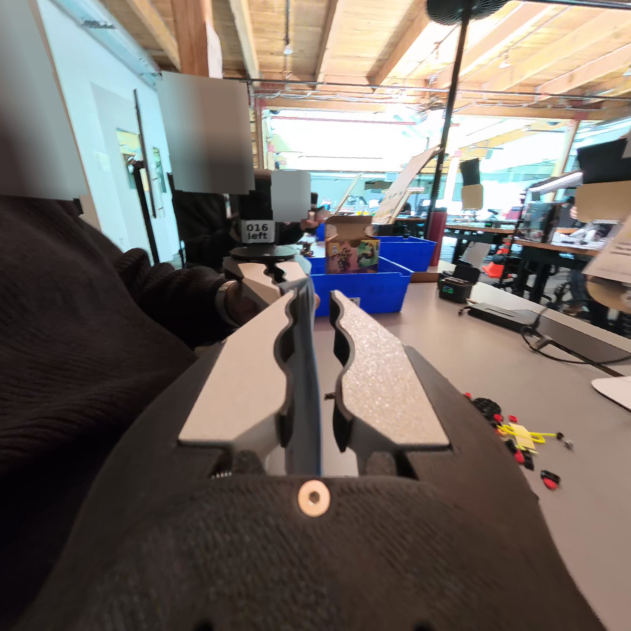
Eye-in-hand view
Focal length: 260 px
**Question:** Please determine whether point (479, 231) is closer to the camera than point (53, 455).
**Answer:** no

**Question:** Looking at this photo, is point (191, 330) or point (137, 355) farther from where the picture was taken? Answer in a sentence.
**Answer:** That's point (191, 330).

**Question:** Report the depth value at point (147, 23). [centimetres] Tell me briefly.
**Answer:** 343.0 centimeters, roughly.

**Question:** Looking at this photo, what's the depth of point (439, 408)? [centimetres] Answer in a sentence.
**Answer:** I'd estimate 7.2 centimeters.

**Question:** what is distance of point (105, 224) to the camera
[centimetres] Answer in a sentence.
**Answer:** That's 347.6 centimeters.

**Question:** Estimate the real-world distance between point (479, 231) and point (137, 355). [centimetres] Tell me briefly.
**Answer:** ~288.2 centimeters

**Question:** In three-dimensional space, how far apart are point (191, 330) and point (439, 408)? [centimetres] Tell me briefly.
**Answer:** 41.9 centimeters or so.

